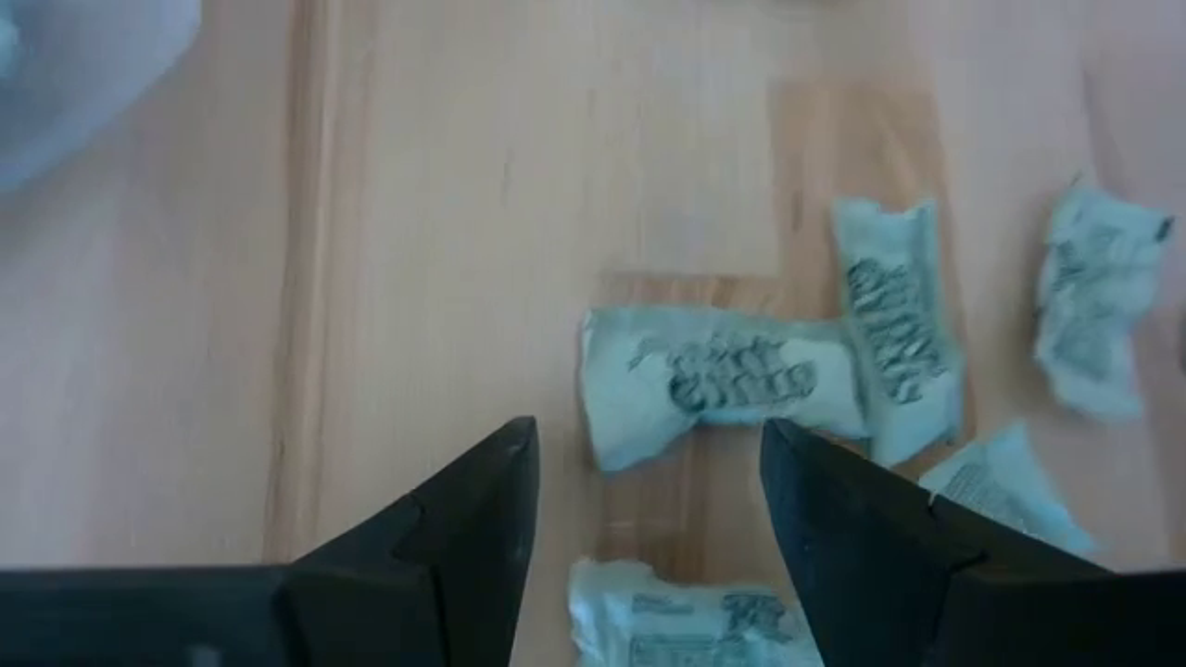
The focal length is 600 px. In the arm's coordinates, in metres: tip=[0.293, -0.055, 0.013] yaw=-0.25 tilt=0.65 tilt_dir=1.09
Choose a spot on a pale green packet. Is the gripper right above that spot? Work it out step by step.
Pale green packet: pixel (686, 367)
Spot straight below the gripper: (653, 444)
Error right in the image ≈ 0.009 m
Error up in the image ≈ 0.015 m
Image right, in the arm's axes = (cos(yaw), sin(yaw)) = (cos(-0.25), sin(-0.25)) = (0.969, -0.247)
Image up, in the arm's axes = (-sin(yaw), cos(yaw)) = (0.247, 0.969)
Move = error right × image right + error up × image up = 0.009 × (0.969, -0.247) + 0.015 × (0.247, 0.969) = (0.012, 0.012) m
New position = tip + move = (0.293, -0.055) + (0.012, 0.012) = (0.305, -0.043) m
Distance to move = √(0.012² + 0.012²) = 0.017 m
Lined up (within 0.02 m)? 0.017 < 0.02, so yes
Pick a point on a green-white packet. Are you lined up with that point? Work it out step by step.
Green-white packet: pixel (886, 241)
Spot straight below the gripper: (653, 444)
Error right in the image ≈ 0.054 m
Error up in the image ≈ 0.044 m
Image right, in the arm's axes = (cos(yaw), sin(yaw)) = (cos(-0.25), sin(-0.25)) = (0.969, -0.247)
Image up, in the arm's axes = (-sin(yaw), cos(yaw)) = (0.247, 0.969)
Move = error right × image right + error up × image up = 0.054 × (0.969, -0.247) + 0.044 × (0.247, 0.969) = (0.063, 0.029) m
New position = tip + move = (0.293, -0.055) + (0.063, 0.029) = (0.356, -0.026) m
Distance to move = √(0.063² + 0.029²) = 0.069 m
Lined up (within 0.02 m)? 0.069 ≥ 0.02, so no
